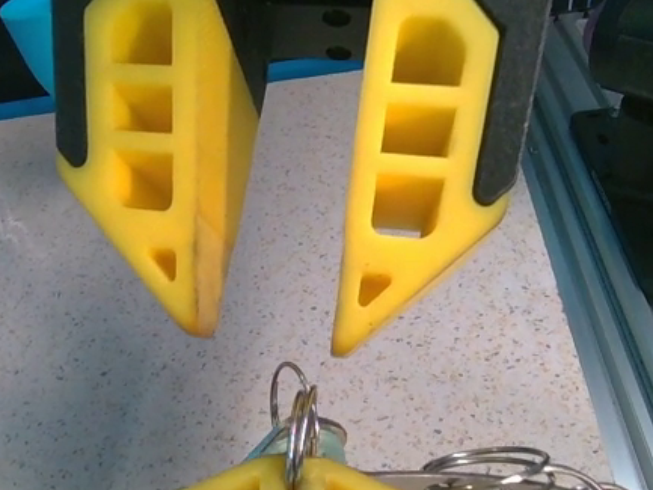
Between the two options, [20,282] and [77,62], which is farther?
[20,282]

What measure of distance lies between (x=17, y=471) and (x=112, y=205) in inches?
11.86

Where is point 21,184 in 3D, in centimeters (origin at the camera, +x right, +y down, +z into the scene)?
(-30.8, -6.1, 57.5)

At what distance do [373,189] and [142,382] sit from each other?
309 mm

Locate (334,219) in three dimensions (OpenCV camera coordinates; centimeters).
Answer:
(0.5, -1.9, 45.4)

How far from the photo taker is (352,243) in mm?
97

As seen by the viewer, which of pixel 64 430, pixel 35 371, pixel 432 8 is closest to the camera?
pixel 432 8

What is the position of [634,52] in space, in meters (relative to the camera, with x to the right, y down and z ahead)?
(0.168, -0.106, 0.339)

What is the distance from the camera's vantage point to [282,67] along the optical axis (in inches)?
26.74

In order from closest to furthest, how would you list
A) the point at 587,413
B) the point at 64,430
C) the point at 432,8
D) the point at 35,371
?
the point at 432,8, the point at 587,413, the point at 64,430, the point at 35,371

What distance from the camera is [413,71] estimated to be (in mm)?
101

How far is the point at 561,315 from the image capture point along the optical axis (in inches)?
13.93

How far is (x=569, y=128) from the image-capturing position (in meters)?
0.497

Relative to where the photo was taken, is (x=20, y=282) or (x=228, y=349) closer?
(x=228, y=349)

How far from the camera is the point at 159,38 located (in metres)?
0.101

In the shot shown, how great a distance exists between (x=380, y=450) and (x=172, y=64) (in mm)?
256

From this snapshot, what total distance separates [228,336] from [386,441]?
128mm

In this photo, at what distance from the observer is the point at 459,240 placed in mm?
96

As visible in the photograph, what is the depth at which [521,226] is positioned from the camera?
416 millimetres

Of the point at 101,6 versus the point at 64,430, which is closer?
the point at 101,6

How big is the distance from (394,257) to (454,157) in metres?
0.018

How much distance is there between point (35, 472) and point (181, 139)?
1.005ft

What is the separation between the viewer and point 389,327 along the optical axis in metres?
0.365
